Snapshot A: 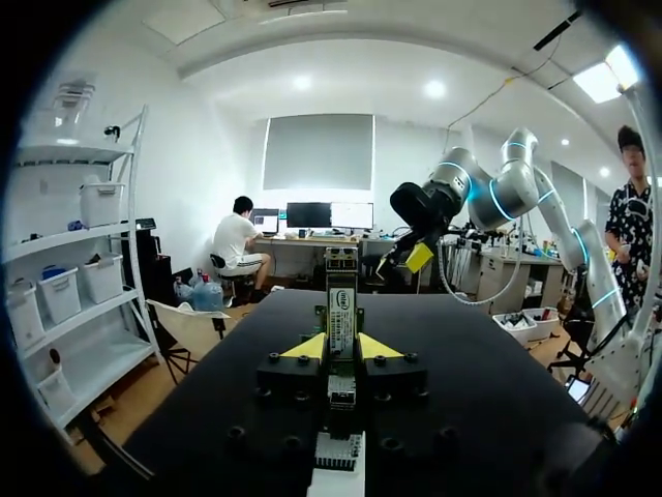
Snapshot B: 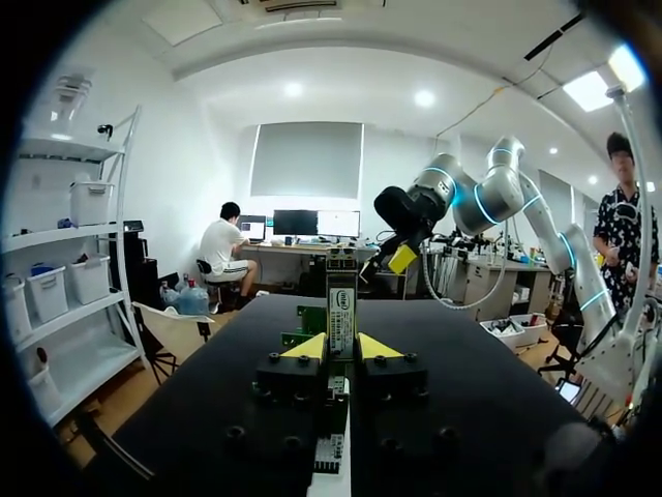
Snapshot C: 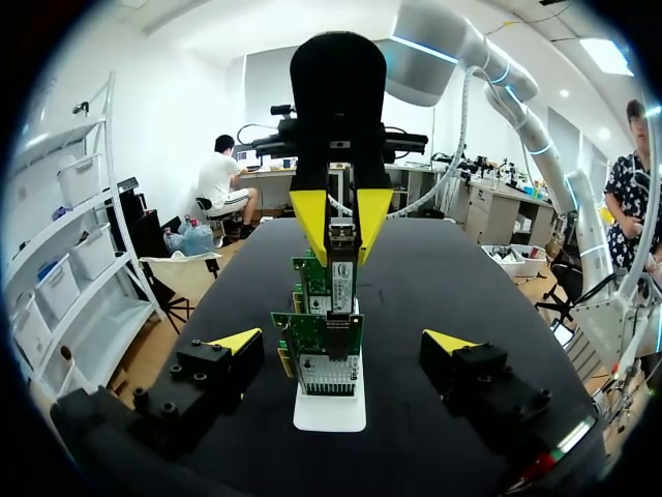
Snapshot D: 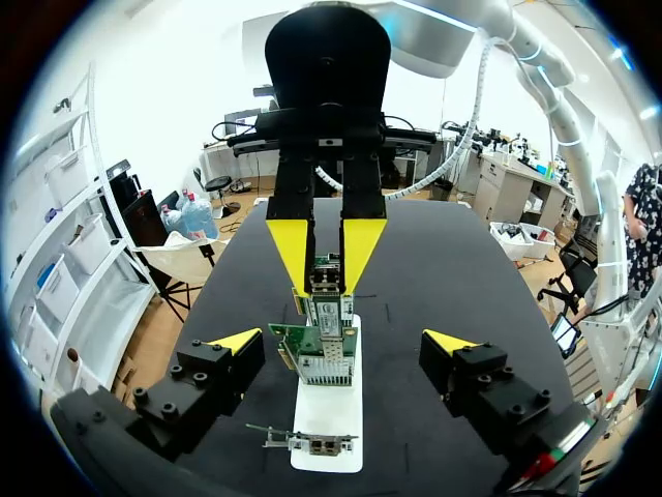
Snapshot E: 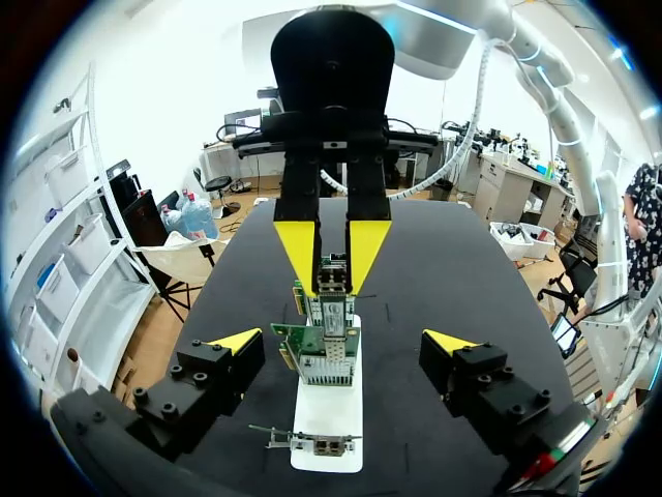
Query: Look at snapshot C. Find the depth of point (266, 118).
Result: 253 centimeters
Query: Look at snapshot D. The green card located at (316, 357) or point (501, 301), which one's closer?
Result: The green card located at (316, 357)
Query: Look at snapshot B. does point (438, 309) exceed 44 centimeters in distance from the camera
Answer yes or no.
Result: Yes
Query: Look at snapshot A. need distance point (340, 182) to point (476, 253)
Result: 201 centimeters
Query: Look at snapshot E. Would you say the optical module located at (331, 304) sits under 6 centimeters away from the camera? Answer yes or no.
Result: No
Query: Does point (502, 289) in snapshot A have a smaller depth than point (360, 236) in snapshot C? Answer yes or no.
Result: No
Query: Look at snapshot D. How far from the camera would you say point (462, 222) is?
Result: 55 centimeters
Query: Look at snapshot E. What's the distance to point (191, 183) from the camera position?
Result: 209 centimeters
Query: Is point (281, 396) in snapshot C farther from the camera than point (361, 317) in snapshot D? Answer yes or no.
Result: No
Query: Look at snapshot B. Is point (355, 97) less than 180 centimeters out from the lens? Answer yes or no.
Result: No
